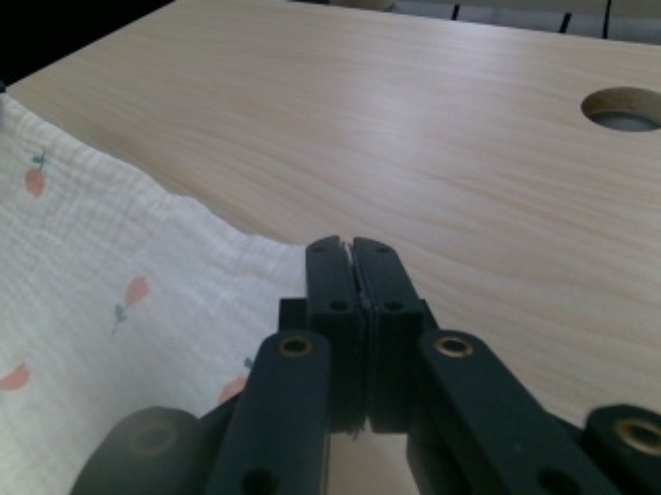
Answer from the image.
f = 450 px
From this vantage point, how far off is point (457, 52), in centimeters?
about 36.1 centimeters
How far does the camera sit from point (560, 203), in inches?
about 9.3 inches
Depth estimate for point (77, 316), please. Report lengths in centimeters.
about 21.5 centimeters
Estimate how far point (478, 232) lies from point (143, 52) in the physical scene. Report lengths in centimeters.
about 42.3 centimeters
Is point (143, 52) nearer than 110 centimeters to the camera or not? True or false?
true
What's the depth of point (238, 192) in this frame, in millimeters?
about 283 millimeters
